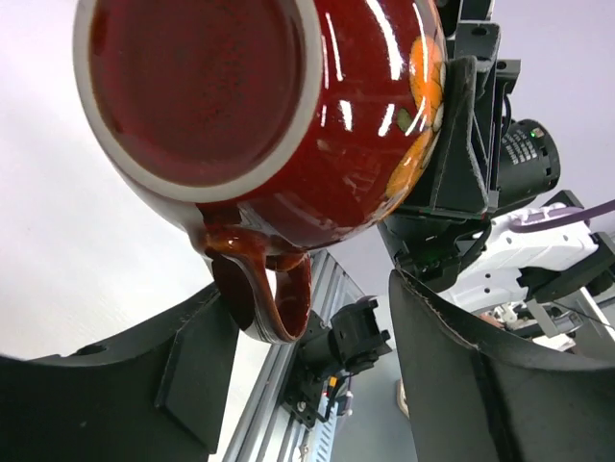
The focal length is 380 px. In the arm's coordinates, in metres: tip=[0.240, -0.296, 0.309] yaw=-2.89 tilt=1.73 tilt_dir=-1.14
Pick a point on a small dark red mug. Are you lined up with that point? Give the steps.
Small dark red mug: at (272, 124)
Going straight down, the gripper lands at: (310, 283)
Error right in the image ≈ -0.061 m
Error up in the image ≈ -0.035 m, after correcting for the viewing angle (in raw pixels, the point is above the landing spot)
Image right, in the arm's axes = (cos(yaw), sin(yaw)) = (cos(-2.89), sin(-2.89)) = (-0.969, -0.249)
Image up, in the arm's axes = (-sin(yaw), cos(yaw)) = (0.249, -0.969)
Move = error right × image right + error up × image up = -0.061 × (-0.969, -0.249) + (-0.035) × (0.249, -0.969) = (0.050, 0.049) m
New position = tip + move = (0.240, -0.296) + (0.050, 0.049) = (0.290, -0.247) m
Distance to move = √(0.050² + 0.049²) = 0.070 m
Lined up (within 0.02 m)? 0.070 ≥ 0.02, so no
